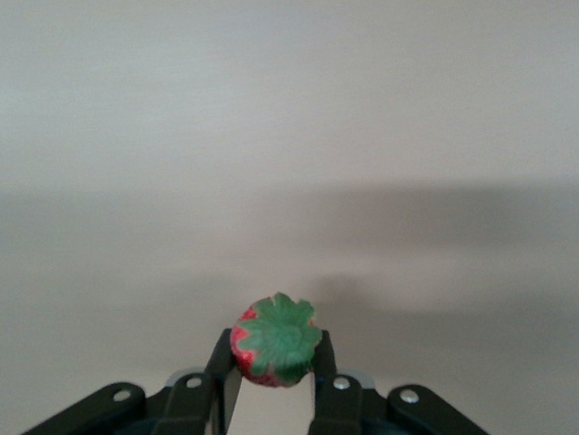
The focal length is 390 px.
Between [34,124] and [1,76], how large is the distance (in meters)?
0.030

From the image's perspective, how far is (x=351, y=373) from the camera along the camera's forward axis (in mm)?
204

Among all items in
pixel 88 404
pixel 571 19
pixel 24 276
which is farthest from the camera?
pixel 24 276

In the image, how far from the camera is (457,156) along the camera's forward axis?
184 millimetres

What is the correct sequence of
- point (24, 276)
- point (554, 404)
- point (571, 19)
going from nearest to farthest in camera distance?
point (571, 19) → point (554, 404) → point (24, 276)

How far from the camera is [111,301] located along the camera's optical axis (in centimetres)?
22.4

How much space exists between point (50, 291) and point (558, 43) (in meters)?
0.290

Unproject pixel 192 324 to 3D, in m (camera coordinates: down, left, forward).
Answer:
(0.059, 0.053, 0.219)

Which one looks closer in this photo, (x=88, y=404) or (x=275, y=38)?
(x=88, y=404)

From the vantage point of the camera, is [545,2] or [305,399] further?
[305,399]

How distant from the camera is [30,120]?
0.213m

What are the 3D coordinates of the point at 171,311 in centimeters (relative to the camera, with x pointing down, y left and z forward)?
(5.2, 6.5, 22.0)

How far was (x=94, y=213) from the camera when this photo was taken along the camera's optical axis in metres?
0.216

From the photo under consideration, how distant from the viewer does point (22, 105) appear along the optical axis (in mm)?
212

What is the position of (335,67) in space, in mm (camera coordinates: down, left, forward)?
(-71, -22, 185)

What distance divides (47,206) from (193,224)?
0.276 feet

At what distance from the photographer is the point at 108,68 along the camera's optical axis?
0.201 m

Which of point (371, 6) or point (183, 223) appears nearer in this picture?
point (371, 6)

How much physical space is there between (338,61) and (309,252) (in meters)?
0.095

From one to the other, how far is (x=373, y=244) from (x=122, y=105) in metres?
0.147

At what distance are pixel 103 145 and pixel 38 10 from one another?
0.074 meters

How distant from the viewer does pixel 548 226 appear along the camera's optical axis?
0.183m

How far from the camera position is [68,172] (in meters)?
0.215
